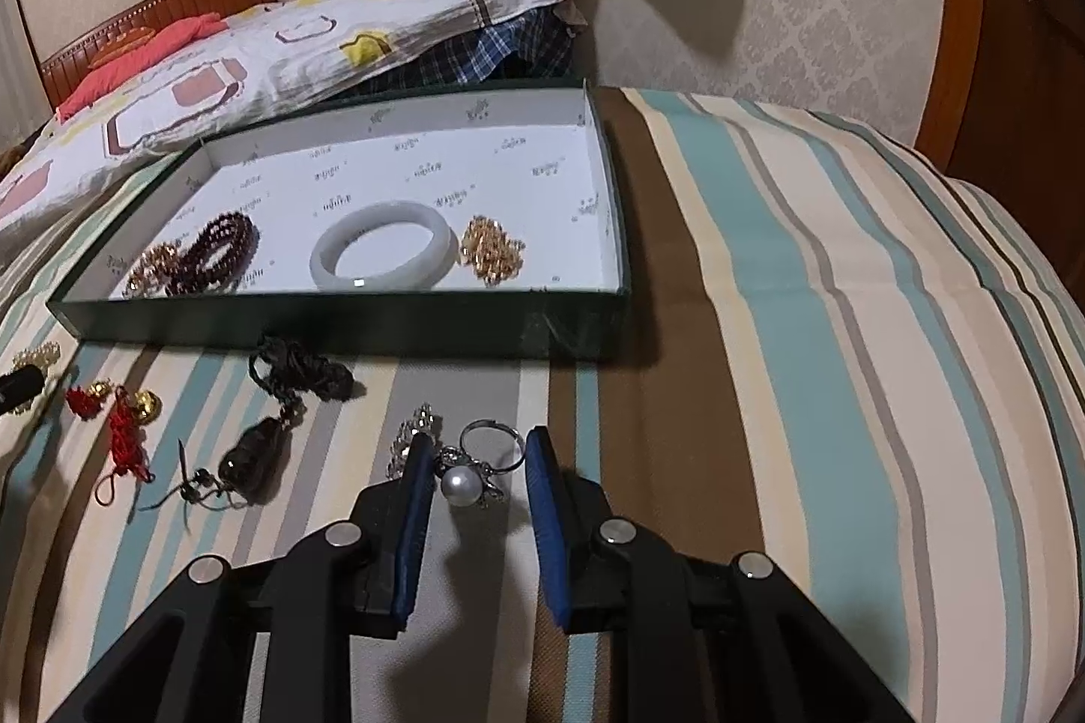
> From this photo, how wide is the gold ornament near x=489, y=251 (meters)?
~0.023 m
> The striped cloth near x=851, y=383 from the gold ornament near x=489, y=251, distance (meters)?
~0.167 m
